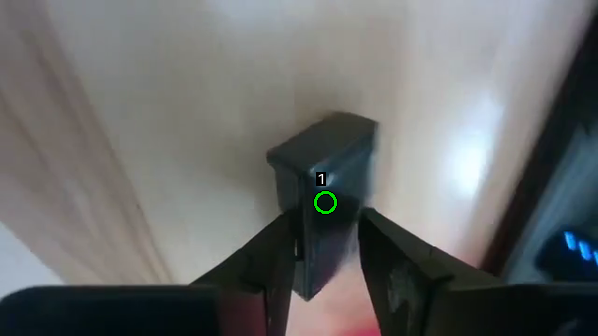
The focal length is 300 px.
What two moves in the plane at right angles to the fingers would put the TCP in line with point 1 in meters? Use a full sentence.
The alignment correction needed for point 1 in the gripper's own frame is 0.003 m left and 0.015 m up.
